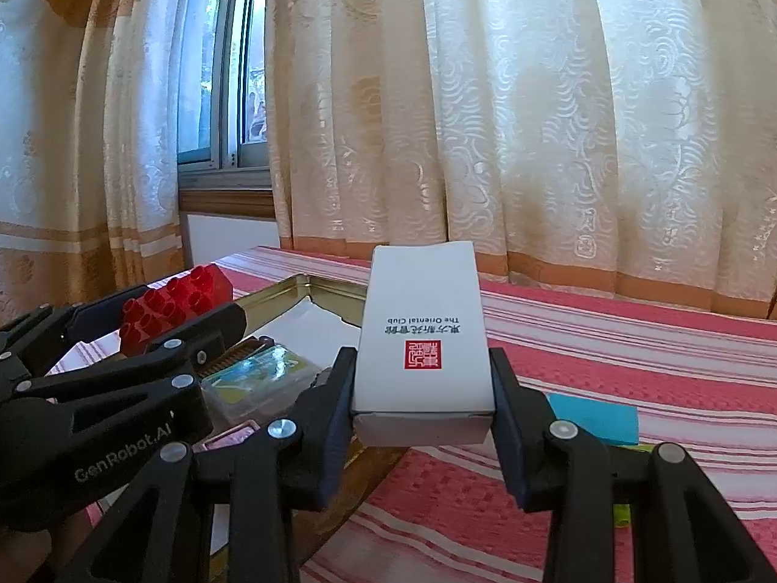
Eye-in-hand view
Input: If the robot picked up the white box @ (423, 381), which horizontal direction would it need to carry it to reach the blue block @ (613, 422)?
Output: right
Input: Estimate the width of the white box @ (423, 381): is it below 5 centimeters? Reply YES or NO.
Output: YES
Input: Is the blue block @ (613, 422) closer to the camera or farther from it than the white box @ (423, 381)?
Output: farther
